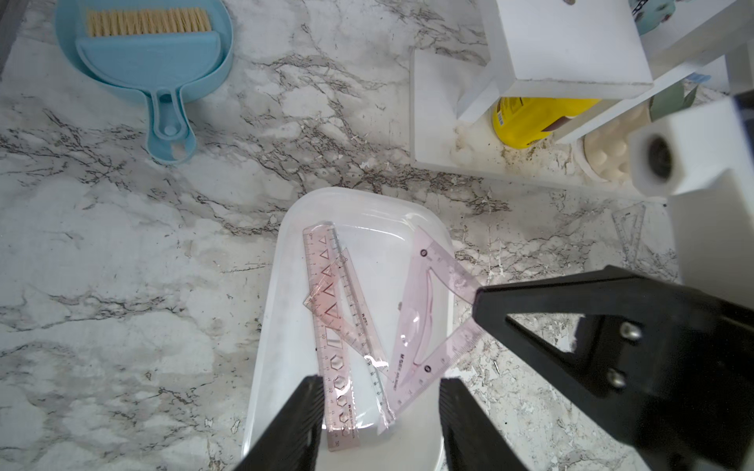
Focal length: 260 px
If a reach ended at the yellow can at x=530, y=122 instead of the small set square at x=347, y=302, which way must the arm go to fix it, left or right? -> left
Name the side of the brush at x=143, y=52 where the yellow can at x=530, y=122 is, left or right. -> right
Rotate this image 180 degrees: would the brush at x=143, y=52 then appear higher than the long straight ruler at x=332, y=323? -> no
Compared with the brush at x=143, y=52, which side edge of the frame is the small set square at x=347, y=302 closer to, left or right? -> right
